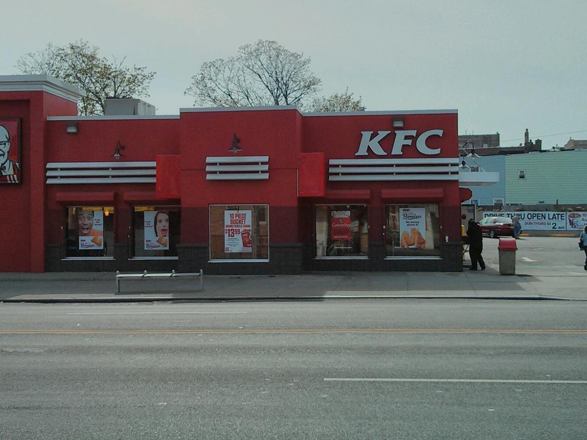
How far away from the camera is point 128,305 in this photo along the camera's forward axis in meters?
16.8

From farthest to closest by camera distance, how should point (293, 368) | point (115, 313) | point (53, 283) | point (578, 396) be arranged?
point (53, 283) → point (115, 313) → point (293, 368) → point (578, 396)

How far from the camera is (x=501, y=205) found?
211 feet

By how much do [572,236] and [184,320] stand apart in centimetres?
3931

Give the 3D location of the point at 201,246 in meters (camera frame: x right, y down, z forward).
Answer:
(-3.02, 0.87, 22.65)

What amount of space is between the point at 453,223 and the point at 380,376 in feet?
50.8

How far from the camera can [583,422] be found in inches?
261

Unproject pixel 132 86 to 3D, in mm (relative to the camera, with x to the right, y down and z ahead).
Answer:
(-11579, -9626, 49197)

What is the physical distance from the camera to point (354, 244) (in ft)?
78.0

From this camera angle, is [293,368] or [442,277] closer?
[293,368]

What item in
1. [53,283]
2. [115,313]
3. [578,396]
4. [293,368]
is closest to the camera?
[578,396]

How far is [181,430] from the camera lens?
6449 millimetres

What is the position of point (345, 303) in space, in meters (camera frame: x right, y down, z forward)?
(1.23, 1.98, 16.38)

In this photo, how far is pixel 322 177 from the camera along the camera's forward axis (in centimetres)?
2232

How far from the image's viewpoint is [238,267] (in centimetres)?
2269

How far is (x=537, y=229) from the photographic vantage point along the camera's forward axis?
50.3 m

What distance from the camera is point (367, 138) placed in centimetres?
2348

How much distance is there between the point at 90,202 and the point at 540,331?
55.9 feet

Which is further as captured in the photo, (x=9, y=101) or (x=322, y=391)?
(x=9, y=101)

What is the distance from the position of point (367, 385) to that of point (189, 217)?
612 inches

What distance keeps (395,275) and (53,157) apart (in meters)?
12.6

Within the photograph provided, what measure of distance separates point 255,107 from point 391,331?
41.9ft

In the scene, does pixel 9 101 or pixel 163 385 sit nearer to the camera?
pixel 163 385
